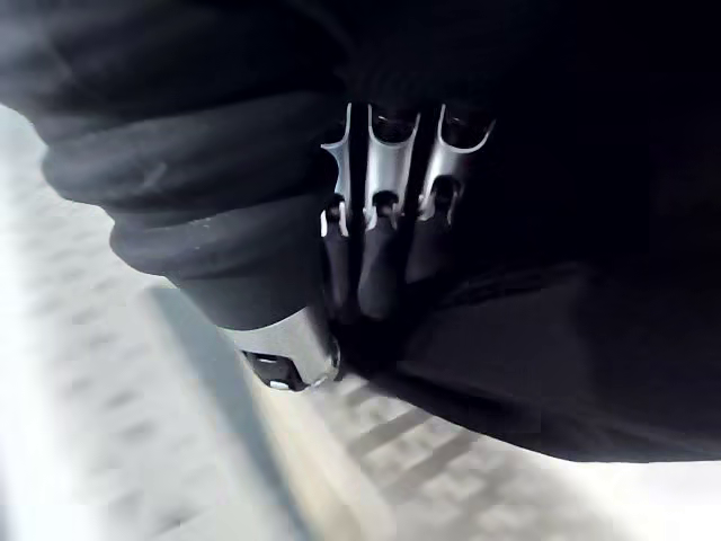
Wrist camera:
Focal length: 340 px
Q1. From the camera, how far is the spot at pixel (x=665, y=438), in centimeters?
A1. 9.2 centimeters, roughly.

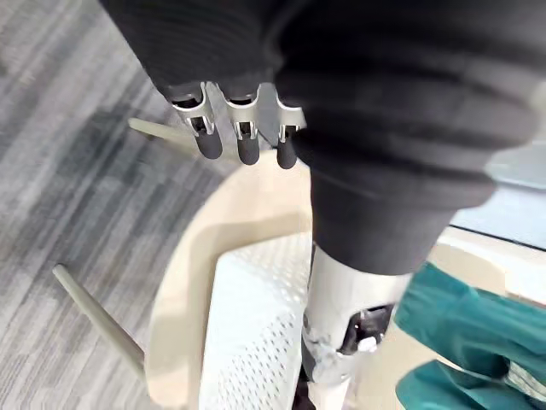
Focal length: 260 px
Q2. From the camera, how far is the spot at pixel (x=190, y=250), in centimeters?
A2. 28.9 centimeters, roughly.

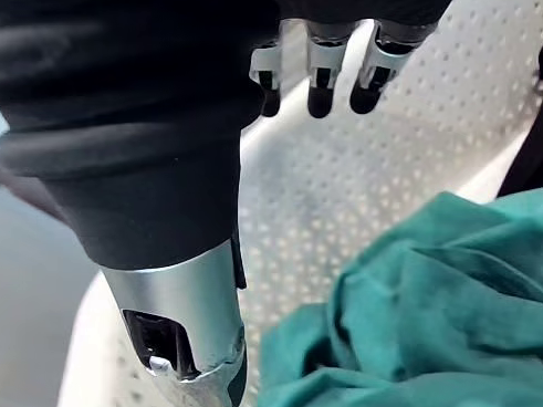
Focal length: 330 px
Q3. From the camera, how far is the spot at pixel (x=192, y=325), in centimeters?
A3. 6.9 centimeters, roughly.

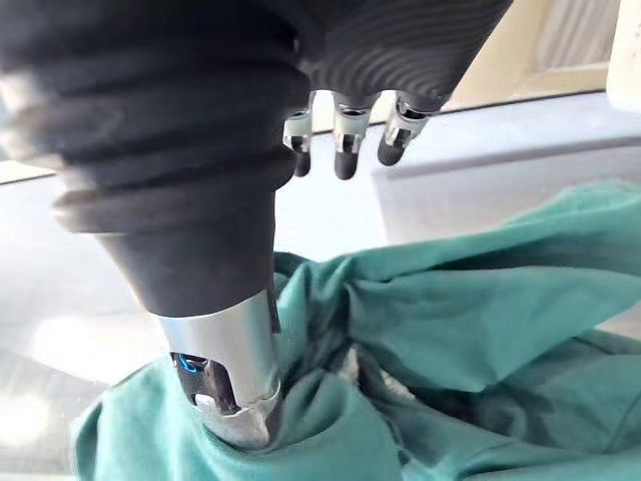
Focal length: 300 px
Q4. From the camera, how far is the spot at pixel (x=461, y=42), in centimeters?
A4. 7.0 centimeters, roughly.

